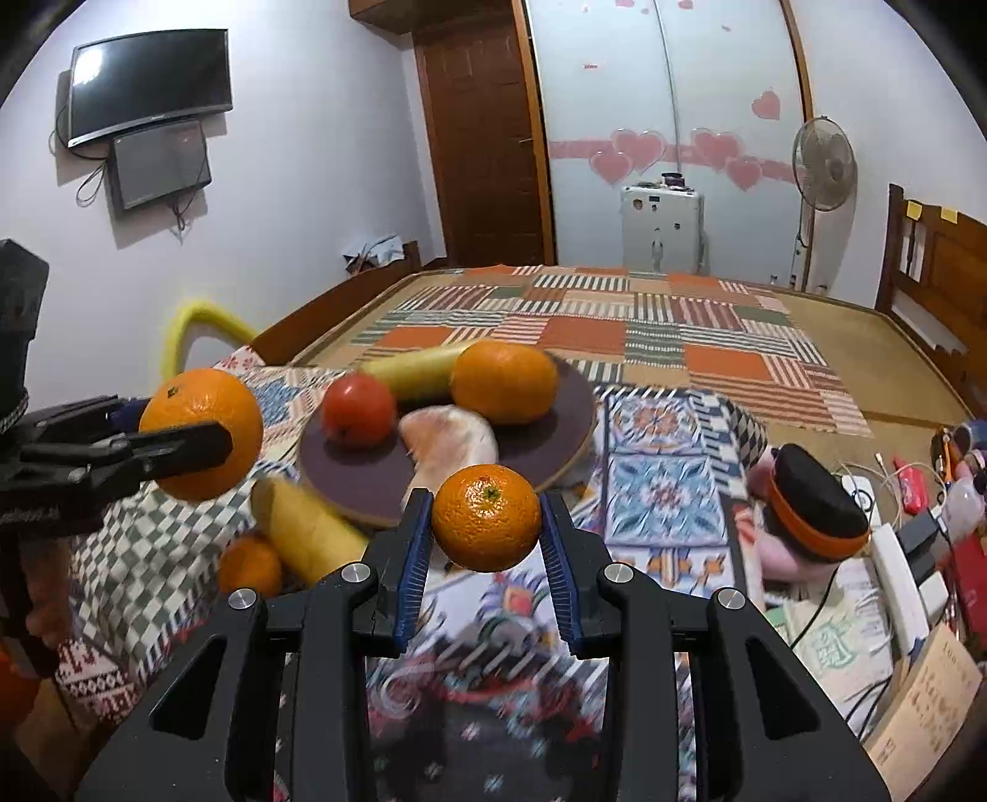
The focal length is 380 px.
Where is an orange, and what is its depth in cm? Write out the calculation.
Location: (485, 511)
Endpoints: (432, 518), (540, 518)
Size in the image = 540 − 432 = 108 px
True size ≈ 3.1 cm
Depth = focal length × true size / size in the image = 380 × 3.1 / 108 = 10.9 cm
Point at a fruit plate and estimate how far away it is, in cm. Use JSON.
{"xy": [364, 485], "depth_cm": 21.0}
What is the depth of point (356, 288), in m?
1.105
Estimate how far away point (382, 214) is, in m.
2.137
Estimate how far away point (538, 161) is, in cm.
167.9
